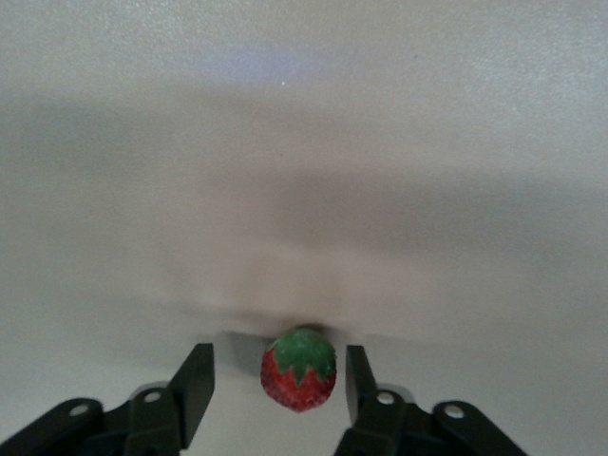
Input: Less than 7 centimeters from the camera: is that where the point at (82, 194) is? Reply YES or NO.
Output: NO
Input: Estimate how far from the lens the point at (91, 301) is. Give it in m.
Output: 0.161 meters
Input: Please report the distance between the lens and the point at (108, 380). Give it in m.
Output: 0.175 meters
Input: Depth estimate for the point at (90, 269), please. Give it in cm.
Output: 15.6 centimeters
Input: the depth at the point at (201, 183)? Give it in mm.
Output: 144 millimeters
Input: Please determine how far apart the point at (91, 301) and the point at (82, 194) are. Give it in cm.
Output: 4.9 centimeters
